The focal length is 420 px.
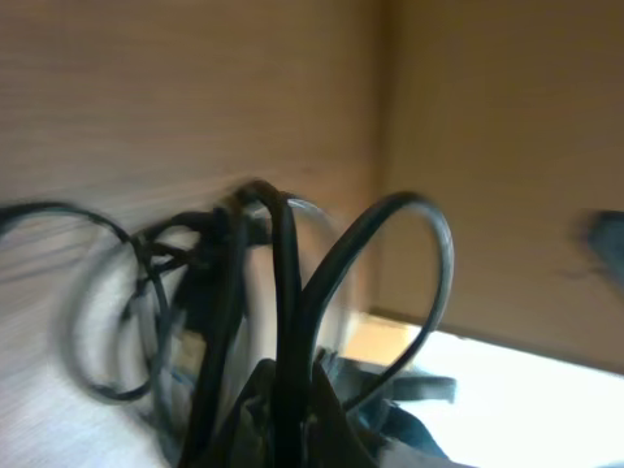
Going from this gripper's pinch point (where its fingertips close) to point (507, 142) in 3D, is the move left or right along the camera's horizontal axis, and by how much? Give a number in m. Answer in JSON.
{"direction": "right", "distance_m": 0.391}

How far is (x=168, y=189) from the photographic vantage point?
32.8cm

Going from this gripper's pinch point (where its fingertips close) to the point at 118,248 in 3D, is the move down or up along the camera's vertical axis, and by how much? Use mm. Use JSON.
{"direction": "up", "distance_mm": 23}

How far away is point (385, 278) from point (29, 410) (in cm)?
86.9

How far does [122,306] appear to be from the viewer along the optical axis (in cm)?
29.9

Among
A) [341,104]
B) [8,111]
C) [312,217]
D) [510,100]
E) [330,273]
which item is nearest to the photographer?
[330,273]

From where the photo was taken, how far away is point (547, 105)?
80.0 centimetres

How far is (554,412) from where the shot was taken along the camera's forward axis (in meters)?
2.067

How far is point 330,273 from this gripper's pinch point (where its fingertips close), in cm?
2.6

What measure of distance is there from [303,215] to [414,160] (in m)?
0.430

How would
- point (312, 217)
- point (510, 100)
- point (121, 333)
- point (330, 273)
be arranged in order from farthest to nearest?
point (510, 100) → point (312, 217) → point (121, 333) → point (330, 273)

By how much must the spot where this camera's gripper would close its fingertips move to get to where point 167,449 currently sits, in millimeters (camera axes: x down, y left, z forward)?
(156, 124, 271)

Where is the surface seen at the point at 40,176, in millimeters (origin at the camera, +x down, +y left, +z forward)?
(-32, 152, 229)

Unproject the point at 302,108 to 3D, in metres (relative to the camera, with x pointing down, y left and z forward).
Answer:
(-0.160, 0.013, 0.537)

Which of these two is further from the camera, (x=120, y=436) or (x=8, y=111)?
(x=120, y=436)

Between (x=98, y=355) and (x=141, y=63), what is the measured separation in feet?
0.669

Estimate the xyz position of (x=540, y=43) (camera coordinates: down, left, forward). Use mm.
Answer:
(-348, -416, 779)

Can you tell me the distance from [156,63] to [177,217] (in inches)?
4.65

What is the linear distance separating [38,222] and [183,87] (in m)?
0.155

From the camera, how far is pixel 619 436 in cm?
197.3

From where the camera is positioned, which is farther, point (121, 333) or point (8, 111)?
point (121, 333)

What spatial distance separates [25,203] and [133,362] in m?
0.149

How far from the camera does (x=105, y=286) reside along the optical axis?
0.927 feet

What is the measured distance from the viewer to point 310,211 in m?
0.608

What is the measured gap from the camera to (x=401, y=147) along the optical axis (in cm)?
92.8

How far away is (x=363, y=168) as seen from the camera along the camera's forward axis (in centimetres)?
83.4

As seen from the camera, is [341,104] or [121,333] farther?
[341,104]
